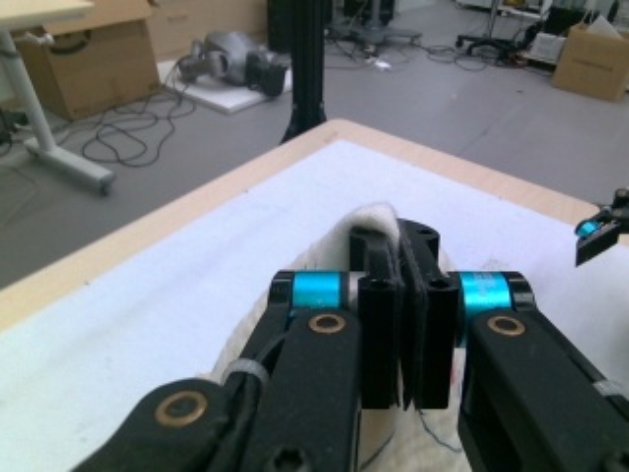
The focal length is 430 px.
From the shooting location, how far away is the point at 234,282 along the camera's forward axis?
1.350 feet

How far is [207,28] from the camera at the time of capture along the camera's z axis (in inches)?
109.47

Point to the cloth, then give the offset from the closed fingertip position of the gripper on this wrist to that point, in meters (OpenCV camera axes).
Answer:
(368, 223), offset (-0.005, -0.011, -0.004)

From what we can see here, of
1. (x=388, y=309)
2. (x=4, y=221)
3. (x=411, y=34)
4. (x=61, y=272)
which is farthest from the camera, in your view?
(x=411, y=34)

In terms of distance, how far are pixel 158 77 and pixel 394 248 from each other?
2597 mm

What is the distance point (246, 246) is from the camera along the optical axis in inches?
17.75

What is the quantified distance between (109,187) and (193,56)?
47.18 inches

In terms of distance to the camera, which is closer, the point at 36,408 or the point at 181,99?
the point at 36,408

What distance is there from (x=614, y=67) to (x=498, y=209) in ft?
9.079

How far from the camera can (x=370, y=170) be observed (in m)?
0.580

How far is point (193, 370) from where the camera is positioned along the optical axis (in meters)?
0.336

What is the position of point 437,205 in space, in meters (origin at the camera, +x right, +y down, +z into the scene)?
(0.152, -0.038, 0.517)

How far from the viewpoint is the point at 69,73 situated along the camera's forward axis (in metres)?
2.028

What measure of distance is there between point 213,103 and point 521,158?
1.572m

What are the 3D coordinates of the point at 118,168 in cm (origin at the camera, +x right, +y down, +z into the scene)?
(-78.9, -27.5, 179.4)

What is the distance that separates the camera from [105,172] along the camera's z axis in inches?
64.44

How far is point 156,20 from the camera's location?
251.3 cm

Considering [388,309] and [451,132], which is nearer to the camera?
[388,309]
